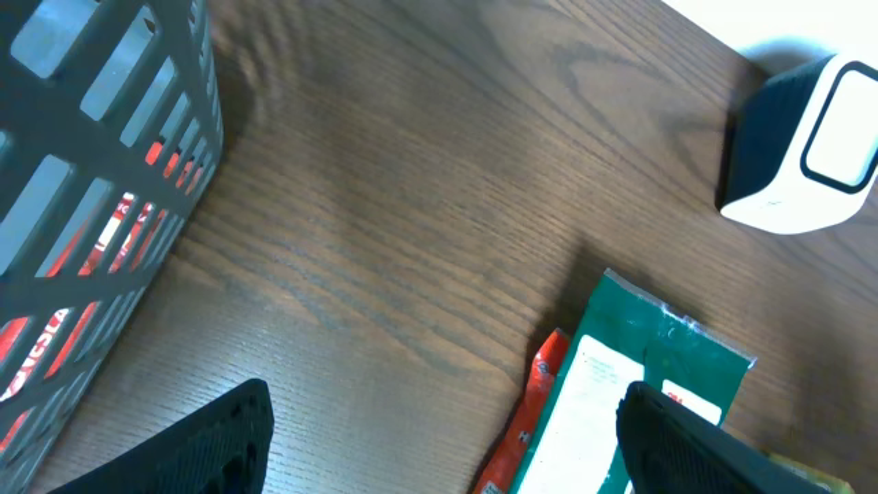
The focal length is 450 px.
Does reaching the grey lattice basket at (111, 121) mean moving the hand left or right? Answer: left
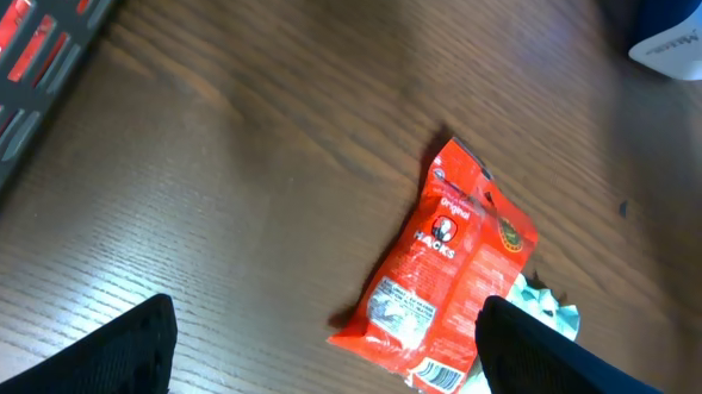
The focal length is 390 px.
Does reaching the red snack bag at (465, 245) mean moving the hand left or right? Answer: right
